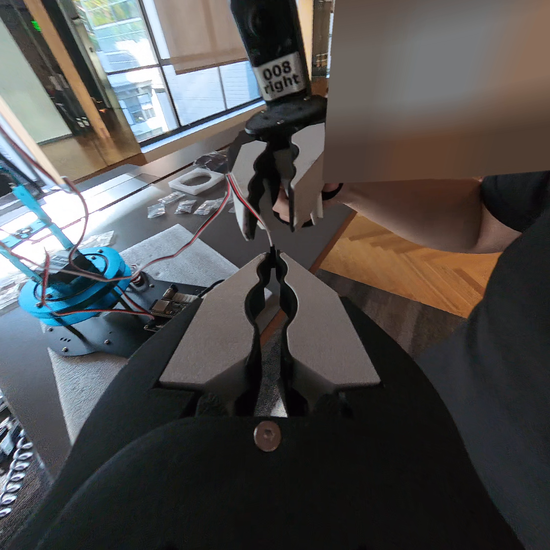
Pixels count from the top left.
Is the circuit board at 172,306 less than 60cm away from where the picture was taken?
Yes.
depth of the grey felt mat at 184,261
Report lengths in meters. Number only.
0.429
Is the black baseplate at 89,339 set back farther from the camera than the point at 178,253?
No.
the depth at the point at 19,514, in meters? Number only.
0.983
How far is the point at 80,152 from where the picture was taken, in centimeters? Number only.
245.9
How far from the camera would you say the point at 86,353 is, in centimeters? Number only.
30.5
